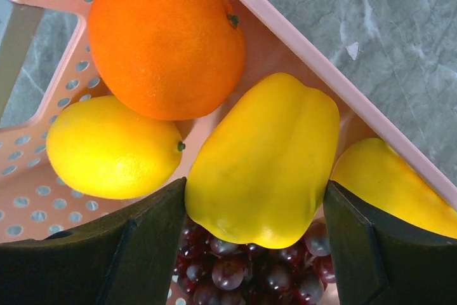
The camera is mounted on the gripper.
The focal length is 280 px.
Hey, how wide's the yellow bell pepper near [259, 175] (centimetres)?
Best guess: 6.0 cm.
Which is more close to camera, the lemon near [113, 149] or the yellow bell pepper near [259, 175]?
The yellow bell pepper is nearer.
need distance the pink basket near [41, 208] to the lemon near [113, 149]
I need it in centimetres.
That's roughly 9.3 cm.
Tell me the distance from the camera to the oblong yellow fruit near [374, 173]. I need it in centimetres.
It's 14.7 cm away.
